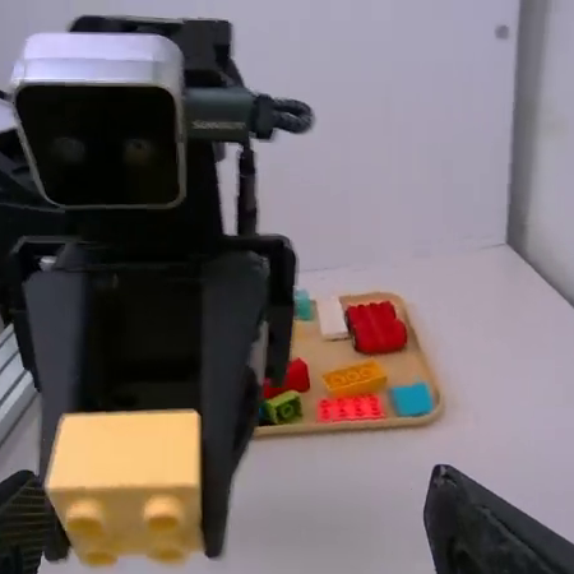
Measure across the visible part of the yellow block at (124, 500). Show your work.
True size ≈ 3.1 cm
Opposite edges: (121, 412), (126, 553)
Apparent size = √((126 - 121)² + (553 - 412)²) = 141 px
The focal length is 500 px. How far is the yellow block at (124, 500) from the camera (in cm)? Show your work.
Distance from the camera = focal length × true size / apparent size = 500 × 3.1 / 141 = 11.0 cm
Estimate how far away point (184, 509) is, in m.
0.10
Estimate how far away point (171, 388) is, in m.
0.18
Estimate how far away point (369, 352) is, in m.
0.59
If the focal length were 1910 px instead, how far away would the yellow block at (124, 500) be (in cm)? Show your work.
Distance from the camera = focal length × true size / apparent size = 1910 × 3.1 / 141 = 42.0 cm
